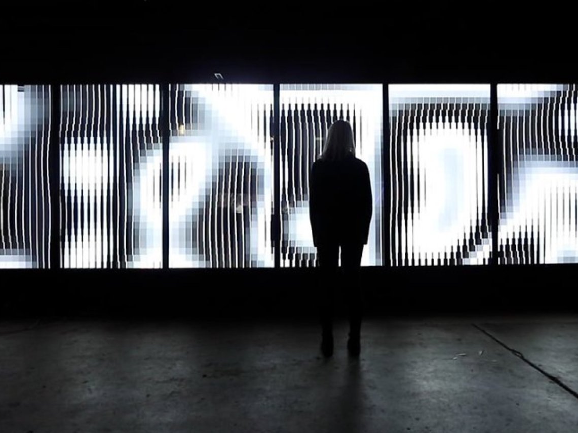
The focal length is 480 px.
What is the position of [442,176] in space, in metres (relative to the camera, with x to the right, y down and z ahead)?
(1.81, -0.47, 5.56)

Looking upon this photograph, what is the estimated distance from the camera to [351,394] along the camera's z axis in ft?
9.99

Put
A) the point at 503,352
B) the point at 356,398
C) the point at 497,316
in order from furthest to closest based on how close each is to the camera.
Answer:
1. the point at 497,316
2. the point at 503,352
3. the point at 356,398

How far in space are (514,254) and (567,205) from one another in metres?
0.84

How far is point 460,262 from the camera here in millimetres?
5575

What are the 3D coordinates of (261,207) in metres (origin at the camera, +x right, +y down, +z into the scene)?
(-0.32, -0.11, 5.62)

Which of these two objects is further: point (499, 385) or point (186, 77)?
point (186, 77)

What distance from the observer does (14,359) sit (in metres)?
4.02

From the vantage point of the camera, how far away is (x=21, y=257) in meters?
5.76

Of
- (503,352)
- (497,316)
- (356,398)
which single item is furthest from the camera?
(497,316)

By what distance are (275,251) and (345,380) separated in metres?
2.45

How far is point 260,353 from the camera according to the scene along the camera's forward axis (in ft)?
13.2

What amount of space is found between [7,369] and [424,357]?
10.6ft

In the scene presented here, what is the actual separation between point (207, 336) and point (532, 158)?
4.17m

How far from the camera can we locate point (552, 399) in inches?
114

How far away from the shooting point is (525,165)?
5.52 m

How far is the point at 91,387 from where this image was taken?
3.34 m

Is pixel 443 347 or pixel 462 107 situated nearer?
pixel 443 347

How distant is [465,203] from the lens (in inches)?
218

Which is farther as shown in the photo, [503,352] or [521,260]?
[521,260]

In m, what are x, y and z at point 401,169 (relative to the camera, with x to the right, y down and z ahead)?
(1.32, -0.55, 5.56)

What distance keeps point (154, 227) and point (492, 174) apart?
3988mm

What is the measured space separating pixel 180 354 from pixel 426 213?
124 inches
